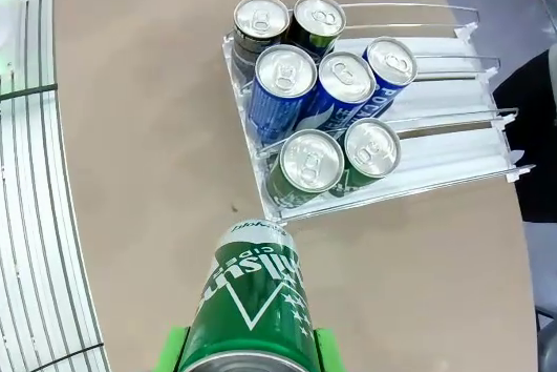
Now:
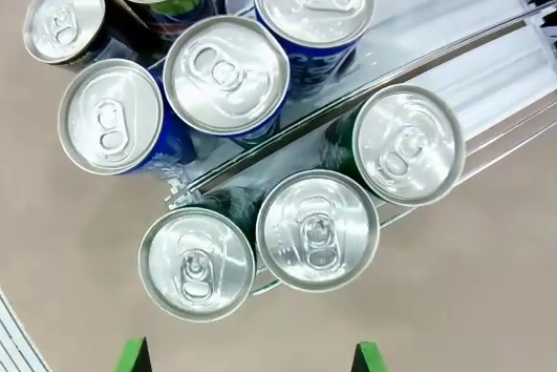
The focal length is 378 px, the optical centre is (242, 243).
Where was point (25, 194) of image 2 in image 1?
[130, 125]
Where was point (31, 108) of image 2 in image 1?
[160, 70]
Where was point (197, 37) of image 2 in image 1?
[337, 57]
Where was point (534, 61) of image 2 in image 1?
[493, 150]
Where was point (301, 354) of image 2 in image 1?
hidden
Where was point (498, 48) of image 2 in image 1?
[470, 136]
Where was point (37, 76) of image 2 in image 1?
[173, 51]
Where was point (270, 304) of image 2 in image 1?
hidden
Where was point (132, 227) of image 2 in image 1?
[210, 173]
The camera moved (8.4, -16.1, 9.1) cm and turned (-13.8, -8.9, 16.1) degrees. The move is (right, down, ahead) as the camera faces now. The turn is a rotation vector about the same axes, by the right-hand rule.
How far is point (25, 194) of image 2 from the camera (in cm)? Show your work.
Match in image 1: (130, 125)
Lens distortion: too large to triangulate
Depth by eye: about 31.1 cm
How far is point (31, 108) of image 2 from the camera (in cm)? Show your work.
Match in image 1: (160, 70)
Lens distortion: too large to triangulate
Depth by eye: about 29.3 cm
